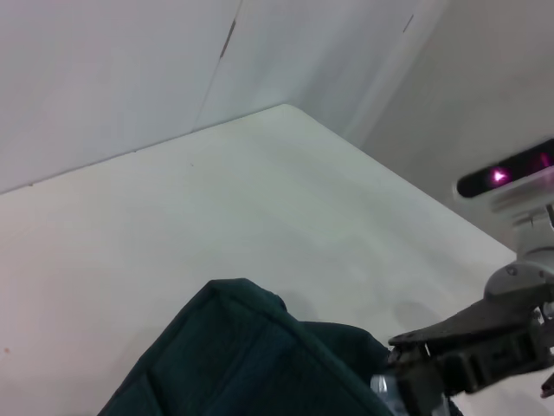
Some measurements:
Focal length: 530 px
Q1. Camera distance of the point at (283, 139) (centimetres)? Roughly is fine.
A1. 77 centimeters

Q2. Estimate the camera's range to the point at (474, 261). (Unit: centimetres) Roughly is fine.
A2. 73 centimeters

Q3. From the camera's point of view, which is nearer: the point at (150, 99) or the point at (93, 91)?
A3. The point at (93, 91)

Q4. Assess if the point at (161, 125) is at a larger distance from the camera than the point at (389, 140). True or false?
A4. False

